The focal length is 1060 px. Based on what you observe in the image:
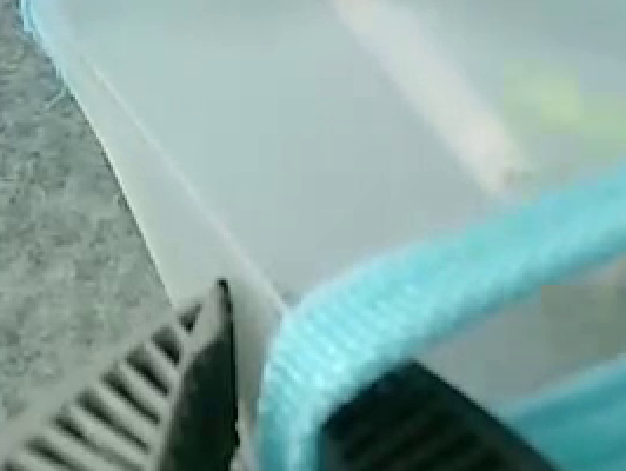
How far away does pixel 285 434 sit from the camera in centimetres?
10.8

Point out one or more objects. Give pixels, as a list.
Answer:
- white stick (415, 67)

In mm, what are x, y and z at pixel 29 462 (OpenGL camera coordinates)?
(-25, -20, -97)

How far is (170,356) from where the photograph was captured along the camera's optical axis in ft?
0.377

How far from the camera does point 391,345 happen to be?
10.5cm

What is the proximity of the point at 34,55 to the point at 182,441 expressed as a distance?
0.640 feet

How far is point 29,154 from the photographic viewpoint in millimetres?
258

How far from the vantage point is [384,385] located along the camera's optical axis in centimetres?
11.1

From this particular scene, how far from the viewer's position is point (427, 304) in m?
0.106

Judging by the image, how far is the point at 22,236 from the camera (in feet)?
0.804

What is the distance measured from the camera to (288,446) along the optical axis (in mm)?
109

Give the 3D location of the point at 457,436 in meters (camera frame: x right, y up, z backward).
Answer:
(0.014, -0.019, -0.102)
